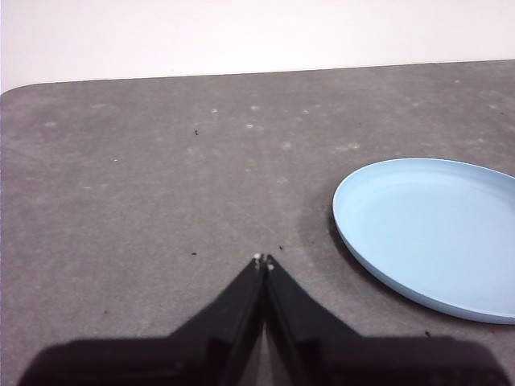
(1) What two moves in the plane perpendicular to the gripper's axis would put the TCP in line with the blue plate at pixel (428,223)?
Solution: Right 147 millimeters, then down 67 millimeters.
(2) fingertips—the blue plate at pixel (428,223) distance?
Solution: 243 millimeters.
